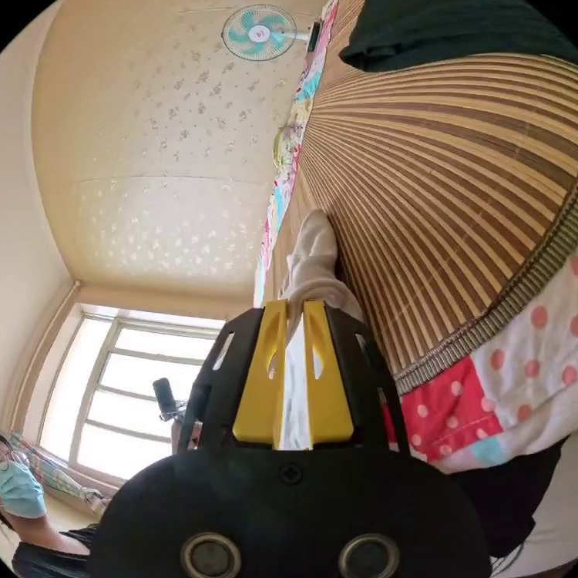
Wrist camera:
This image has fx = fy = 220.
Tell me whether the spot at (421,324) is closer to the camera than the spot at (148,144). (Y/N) Y
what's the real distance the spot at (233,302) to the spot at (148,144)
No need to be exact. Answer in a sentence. The distance from the spot at (233,302) to the spot at (148,144) is 1.7 metres.
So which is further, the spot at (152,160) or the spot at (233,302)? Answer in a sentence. In terms of distance to the camera, between the spot at (152,160) and the spot at (233,302) the larger belongs to the spot at (233,302).
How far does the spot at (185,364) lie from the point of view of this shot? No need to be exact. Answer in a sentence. From the viewpoint of this photo, the spot at (185,364) is 2.0 metres away.
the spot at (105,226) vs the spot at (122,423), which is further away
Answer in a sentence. Of the pair the spot at (105,226) and the spot at (122,423), the one farther out is the spot at (105,226).
